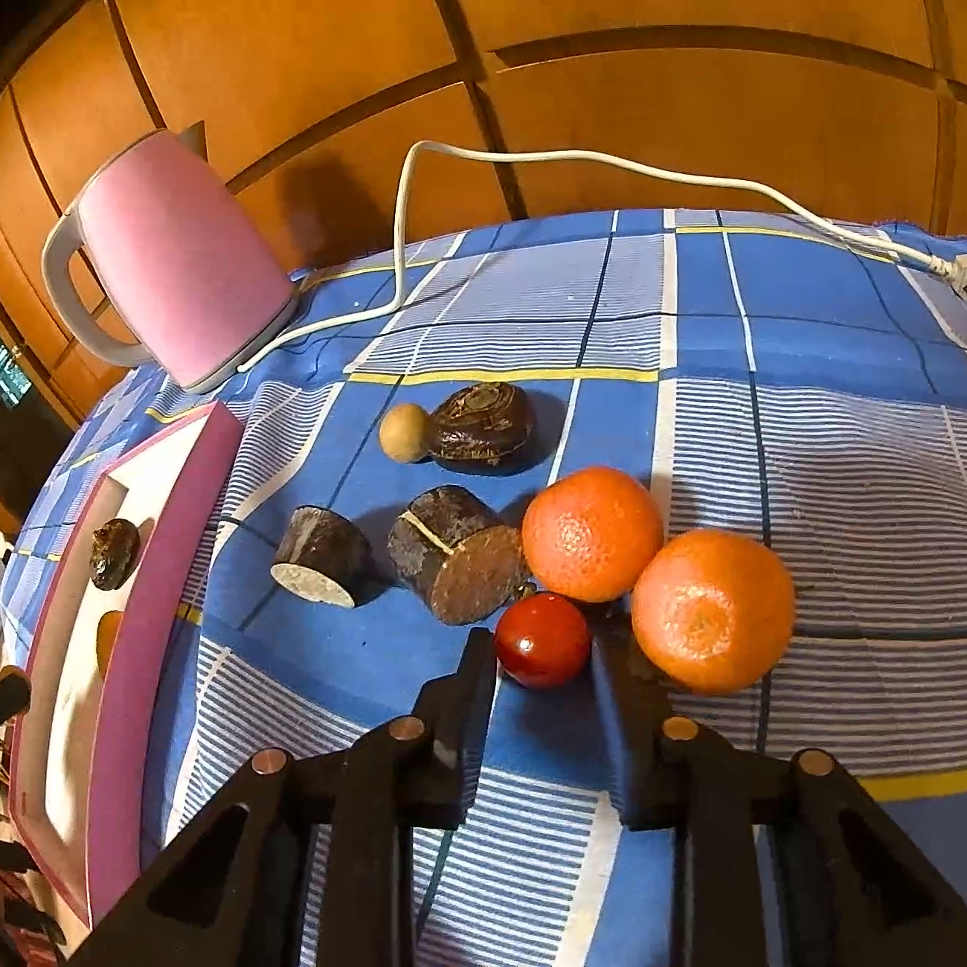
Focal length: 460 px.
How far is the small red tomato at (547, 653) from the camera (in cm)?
12.1
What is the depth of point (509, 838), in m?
0.101
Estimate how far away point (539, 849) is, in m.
0.098
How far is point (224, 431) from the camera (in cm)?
21.8
